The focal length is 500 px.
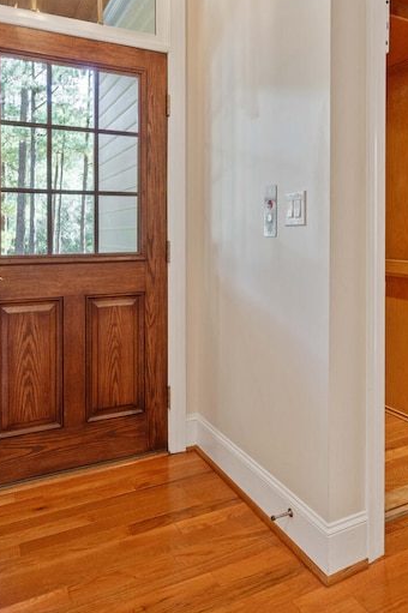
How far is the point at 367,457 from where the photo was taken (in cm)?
176

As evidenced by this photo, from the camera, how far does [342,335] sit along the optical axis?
5.49ft

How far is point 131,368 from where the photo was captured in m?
2.62

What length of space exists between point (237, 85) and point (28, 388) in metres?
1.69

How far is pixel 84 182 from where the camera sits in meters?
2.41

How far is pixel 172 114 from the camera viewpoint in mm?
2508

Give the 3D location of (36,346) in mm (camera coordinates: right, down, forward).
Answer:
(-779, 171, 2417)

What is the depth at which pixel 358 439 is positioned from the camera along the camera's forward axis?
1755 mm

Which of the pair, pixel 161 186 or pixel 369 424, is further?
pixel 161 186

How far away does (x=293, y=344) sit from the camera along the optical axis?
1.87m

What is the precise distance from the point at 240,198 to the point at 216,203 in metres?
0.28

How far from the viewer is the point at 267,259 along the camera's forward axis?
2017 millimetres

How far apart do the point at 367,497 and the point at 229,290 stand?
1042 mm

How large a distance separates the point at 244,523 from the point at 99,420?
0.90 meters

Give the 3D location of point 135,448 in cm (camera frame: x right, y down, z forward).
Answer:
(-35, 71, 267)

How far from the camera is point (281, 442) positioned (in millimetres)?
1989

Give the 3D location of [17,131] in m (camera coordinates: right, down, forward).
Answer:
(-0.85, -0.82, 2.27)

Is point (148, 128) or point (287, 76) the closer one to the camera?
point (287, 76)

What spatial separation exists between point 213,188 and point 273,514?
1.50m

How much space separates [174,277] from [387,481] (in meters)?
1.43
